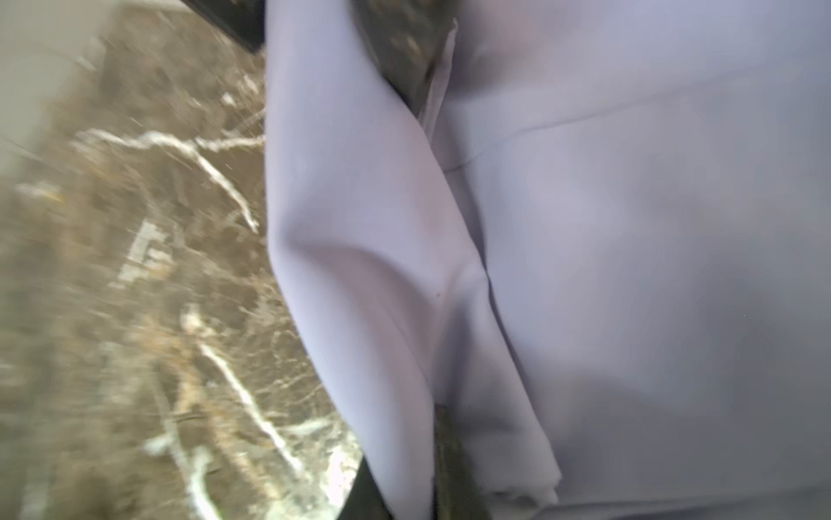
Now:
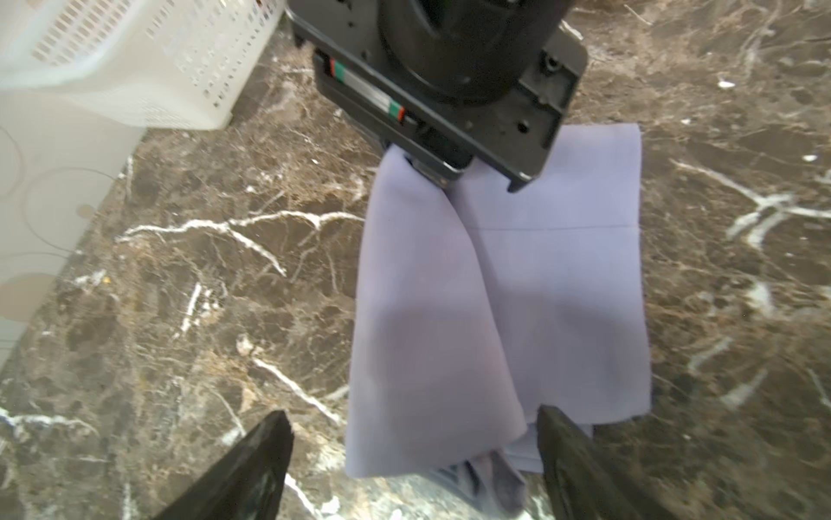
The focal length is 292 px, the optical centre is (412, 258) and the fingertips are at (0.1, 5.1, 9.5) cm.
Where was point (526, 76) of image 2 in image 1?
out of view
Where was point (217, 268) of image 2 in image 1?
[172, 204]
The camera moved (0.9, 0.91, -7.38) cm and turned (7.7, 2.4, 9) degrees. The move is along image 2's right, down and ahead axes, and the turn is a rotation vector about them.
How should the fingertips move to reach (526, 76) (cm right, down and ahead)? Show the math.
Same point in image 1: out of view, so can't triangulate
Estimated depth ≈ 11.2 cm
Right of the camera ≈ 4.4 cm
Down from the camera ≈ -6.5 cm
From the fingertips = (right, down, depth) − fingertips = (4.4, -6.5, 11.2) − (0.1, 5.1, 9.5) = (4.3, -11.6, 1.7) cm
If I closed now, would that point be between the fingertips? no
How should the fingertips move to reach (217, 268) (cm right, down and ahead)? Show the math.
Same point in image 1: (172, 204)
Lens distortion: small
With the camera's turn undone = (172, 204) rotated by (-7.7, -2.4, -9) degrees = (150, 283)
Disparity in x = 150 − 217 = -67 px
Pixels from centre = 150 − 412 = -262 px
Depth = (focal length × move right − pixels from centre × move ahead) ÷ disparity = (292 × 0.9 − (-262) × (-7.38)) ÷ (-67) = (262.8 − 1933.56) ÷ (-67) = -1670.76 ÷ (-67) = 24.9 cm
Right of the camera ≈ -16.8 cm
Down from the camera ≈ 0.8 cm
From the fingertips = (right, down, depth) − fingertips = (-16.8, 0.8, 24.9) − (0.1, 5.1, 9.5) = (-16.9, -4.3, 15.4) cm
If I closed now, would that point be between the fingertips? no
